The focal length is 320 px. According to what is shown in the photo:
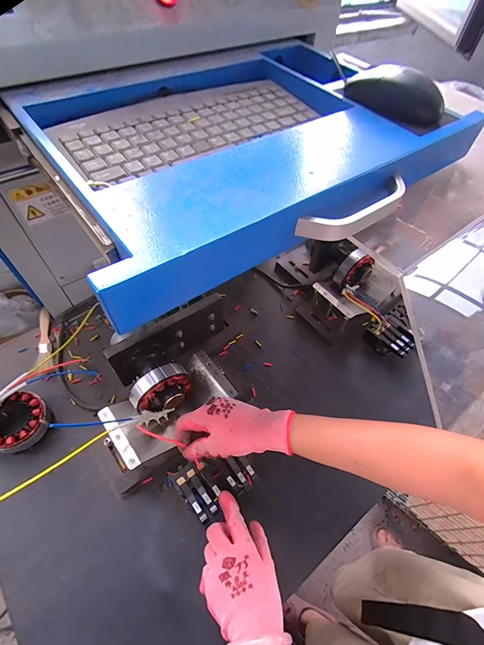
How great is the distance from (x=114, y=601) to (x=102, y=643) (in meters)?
0.04

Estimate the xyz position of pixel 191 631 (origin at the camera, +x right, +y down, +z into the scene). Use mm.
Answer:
(-59, 375, 367)

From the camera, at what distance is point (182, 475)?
43.7 centimetres

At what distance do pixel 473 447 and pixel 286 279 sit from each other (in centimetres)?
48.2

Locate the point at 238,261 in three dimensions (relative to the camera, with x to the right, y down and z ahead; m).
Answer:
(-0.002, -0.050, 0.269)

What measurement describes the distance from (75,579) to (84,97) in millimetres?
569

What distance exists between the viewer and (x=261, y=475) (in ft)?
1.50

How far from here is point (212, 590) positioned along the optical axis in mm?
335

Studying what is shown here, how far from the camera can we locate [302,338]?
0.61 metres

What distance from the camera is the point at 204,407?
38.0 cm

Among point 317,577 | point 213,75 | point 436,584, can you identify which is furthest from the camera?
point 317,577

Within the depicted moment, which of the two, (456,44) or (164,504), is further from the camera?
(456,44)

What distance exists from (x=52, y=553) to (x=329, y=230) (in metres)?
0.52

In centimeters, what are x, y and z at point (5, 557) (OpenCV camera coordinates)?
(-29.8, 29.9, 39.8)

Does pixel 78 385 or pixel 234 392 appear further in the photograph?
pixel 78 385

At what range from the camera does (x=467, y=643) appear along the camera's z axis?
0.30 metres

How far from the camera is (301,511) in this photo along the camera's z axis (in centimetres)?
44.1

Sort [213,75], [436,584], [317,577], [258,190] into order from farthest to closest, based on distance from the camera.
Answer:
[317,577] → [436,584] → [213,75] → [258,190]

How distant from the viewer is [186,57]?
415 mm

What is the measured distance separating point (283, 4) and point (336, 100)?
200 mm

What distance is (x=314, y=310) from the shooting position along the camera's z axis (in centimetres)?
63.8

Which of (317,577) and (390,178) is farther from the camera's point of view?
(317,577)

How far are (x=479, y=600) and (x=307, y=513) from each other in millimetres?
265
